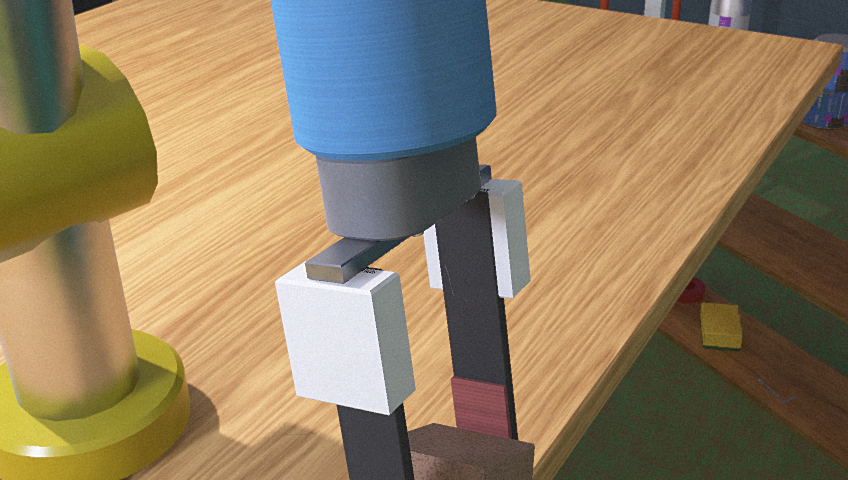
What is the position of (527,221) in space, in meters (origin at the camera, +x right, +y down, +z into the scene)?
(0.088, -0.016, 0.854)

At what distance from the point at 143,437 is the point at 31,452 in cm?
6.1

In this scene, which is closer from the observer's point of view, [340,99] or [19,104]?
[340,99]

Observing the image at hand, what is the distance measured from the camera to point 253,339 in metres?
0.712

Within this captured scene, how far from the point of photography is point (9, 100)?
19.07 inches

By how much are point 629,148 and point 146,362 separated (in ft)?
1.759

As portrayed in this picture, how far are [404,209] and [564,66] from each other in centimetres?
91.4

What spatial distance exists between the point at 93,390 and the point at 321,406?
14.3 centimetres

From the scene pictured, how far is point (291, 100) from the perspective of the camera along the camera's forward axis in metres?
0.306

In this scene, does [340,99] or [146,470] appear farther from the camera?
[146,470]

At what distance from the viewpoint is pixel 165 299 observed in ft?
2.494

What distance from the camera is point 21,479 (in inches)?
22.74

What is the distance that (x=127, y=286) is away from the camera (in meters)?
0.778

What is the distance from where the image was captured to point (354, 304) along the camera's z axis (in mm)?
291

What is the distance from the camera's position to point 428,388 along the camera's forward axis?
2.165 feet

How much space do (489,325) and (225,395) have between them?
0.330 m

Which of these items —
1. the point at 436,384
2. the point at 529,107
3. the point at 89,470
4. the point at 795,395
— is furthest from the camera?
the point at 795,395

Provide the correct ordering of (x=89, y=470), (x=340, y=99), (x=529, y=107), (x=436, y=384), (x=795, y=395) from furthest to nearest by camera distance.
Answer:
(x=795, y=395)
(x=529, y=107)
(x=436, y=384)
(x=89, y=470)
(x=340, y=99)

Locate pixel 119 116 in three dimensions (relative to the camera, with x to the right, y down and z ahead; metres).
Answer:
(-0.161, -0.065, 0.527)

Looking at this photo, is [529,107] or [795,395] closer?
[529,107]

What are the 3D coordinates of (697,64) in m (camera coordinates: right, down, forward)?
(0.321, -0.206, 1.174)

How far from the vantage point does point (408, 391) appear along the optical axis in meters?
0.308

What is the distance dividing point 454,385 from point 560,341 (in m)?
0.321
